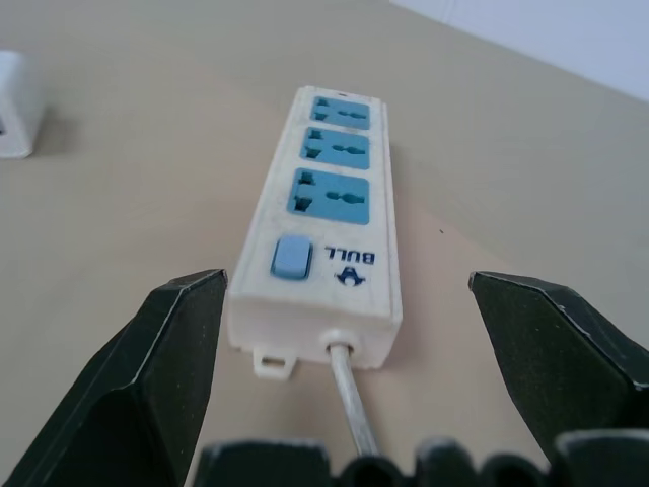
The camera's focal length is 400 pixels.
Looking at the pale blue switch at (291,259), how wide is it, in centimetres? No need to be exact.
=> 1 cm
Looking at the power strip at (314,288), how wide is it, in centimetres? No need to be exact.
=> 6 cm
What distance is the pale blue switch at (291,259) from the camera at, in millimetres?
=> 135 mm
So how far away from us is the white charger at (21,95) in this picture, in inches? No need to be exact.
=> 8 in
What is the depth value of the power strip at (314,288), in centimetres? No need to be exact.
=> 13 cm
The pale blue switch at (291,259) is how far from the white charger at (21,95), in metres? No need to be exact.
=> 0.18 m
